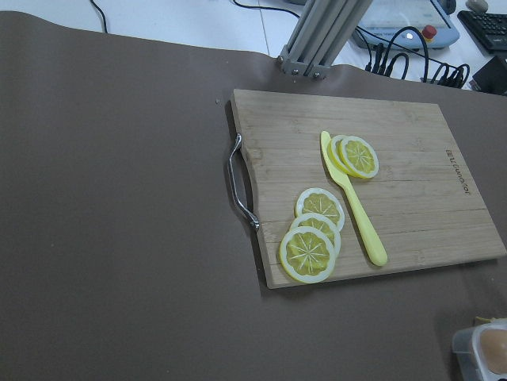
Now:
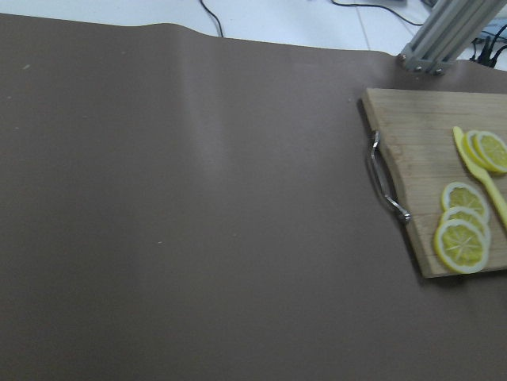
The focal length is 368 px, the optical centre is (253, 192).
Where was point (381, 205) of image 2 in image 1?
[235, 211]
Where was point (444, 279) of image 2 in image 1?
[290, 290]
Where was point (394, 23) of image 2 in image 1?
hidden
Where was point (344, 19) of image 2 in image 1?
[246, 20]
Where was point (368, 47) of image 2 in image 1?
[268, 49]
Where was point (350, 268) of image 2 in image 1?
[187, 278]
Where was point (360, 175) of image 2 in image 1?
[216, 179]
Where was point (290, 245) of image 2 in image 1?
[120, 254]
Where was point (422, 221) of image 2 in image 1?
[271, 228]
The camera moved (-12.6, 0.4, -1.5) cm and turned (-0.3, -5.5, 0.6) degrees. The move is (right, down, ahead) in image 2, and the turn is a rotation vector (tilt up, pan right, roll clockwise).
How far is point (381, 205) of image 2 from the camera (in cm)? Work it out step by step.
Same point in image 1: (235, 211)
Lens distortion: small
Corrected for the turn = (235, 211) rotated by (0.3, 5.5, -0.6) degrees = (271, 209)
Parallax in x = 271 - 381 = -110 px
Pixels from centre = 271 - 253 = 18 px
Depth = (focal length * move right - pixels from centre * move ahead) / parallax = (368 * (-12.6) - 18 * (-1.5)) / (-110) = (-4636.8 - (-27)) / (-110) = -4609.8 / (-110) = 41.9 cm
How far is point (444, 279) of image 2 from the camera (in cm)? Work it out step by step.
Same point in image 1: (290, 290)
Lens distortion: small
Corrected for the turn = (290, 290) rotated by (0.3, 5.5, -0.6) degrees = (327, 289)
Parallax in x = 327 - 444 = -117 px
Pixels from centre = 327 - 253 = 74 px
Depth = (focal length * move right - pixels from centre * move ahead) / parallax = (368 * (-12.6) - 74 * (-1.5)) / (-117) = (-4636.8 - (-111)) / (-117) = -4525.8 / (-117) = 38.7 cm
